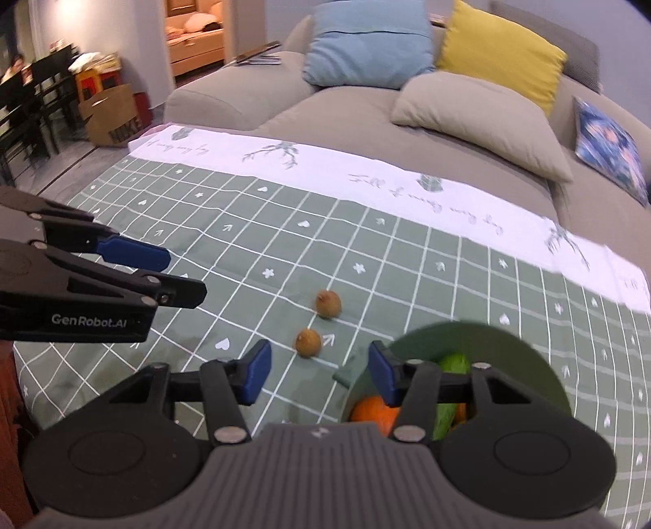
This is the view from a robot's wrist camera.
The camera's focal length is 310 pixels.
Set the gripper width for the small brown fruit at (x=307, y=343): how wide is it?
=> 0.027 m.
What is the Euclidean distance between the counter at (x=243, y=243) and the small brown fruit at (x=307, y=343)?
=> 0.175 m.
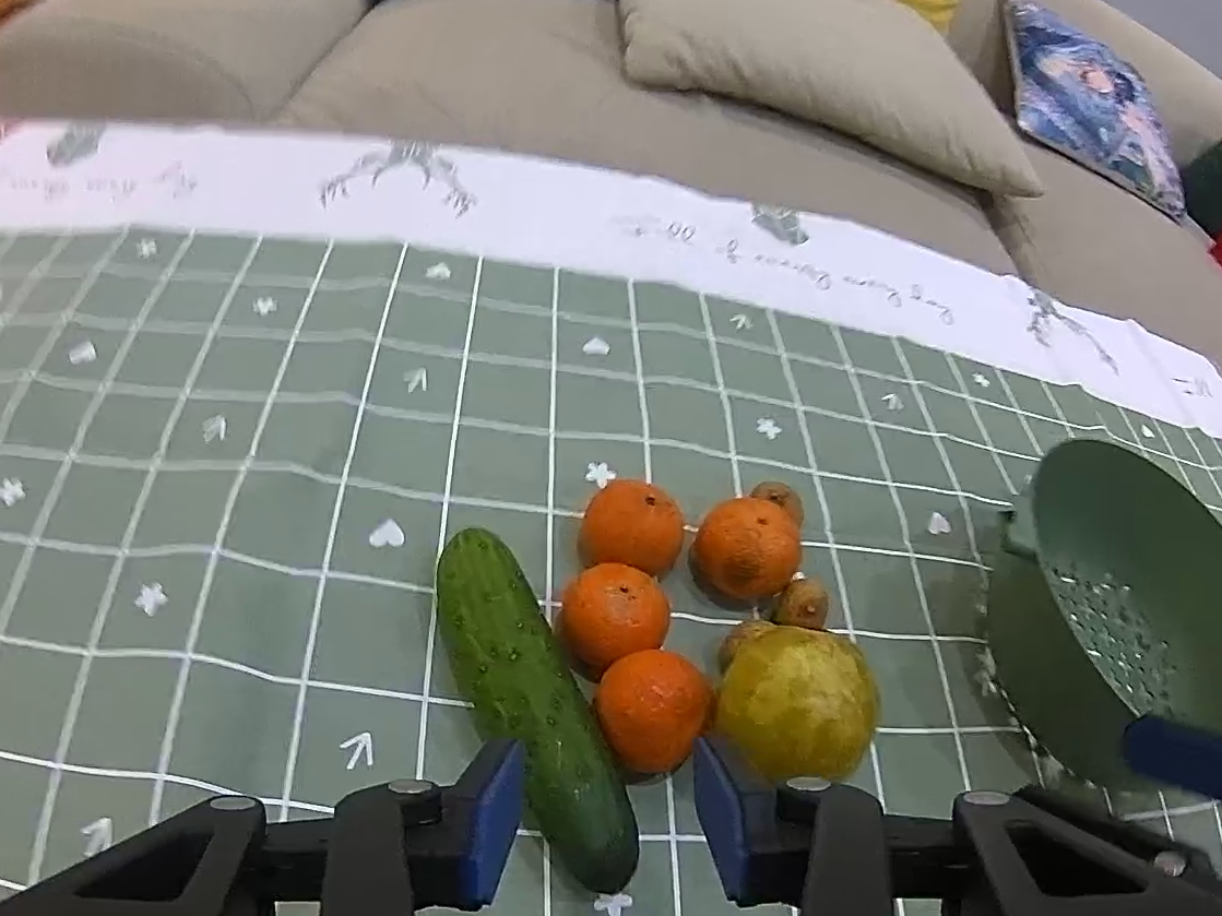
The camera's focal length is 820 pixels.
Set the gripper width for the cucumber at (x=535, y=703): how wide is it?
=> 0.040 m.
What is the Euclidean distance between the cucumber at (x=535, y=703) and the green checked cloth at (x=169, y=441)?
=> 0.222 m.
